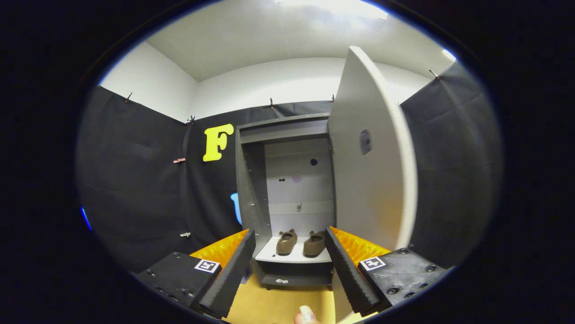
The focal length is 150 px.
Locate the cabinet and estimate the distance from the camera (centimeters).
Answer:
(251, 180), 59.7 centimeters

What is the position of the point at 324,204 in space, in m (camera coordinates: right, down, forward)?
(0.170, 0.209, 0.711)

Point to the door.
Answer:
(373, 180)

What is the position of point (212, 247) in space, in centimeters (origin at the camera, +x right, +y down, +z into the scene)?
(-6.4, 7.4, 9.1)

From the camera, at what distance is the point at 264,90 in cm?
105.5

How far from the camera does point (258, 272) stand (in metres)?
0.455

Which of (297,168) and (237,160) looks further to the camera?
(297,168)

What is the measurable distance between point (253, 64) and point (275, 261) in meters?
1.827

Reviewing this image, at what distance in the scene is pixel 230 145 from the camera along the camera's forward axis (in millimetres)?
955

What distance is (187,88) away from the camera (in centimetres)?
106.6

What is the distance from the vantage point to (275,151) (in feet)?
2.544

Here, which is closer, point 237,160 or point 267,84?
point 237,160

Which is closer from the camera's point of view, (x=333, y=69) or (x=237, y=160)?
(x=237, y=160)

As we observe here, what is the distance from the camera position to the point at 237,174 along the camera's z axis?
498 millimetres

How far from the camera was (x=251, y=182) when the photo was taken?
1.936 ft

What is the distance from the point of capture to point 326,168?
72.1 centimetres

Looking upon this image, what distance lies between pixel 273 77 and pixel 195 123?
830mm

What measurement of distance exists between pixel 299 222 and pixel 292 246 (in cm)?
23.4

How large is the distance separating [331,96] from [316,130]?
29.16 inches
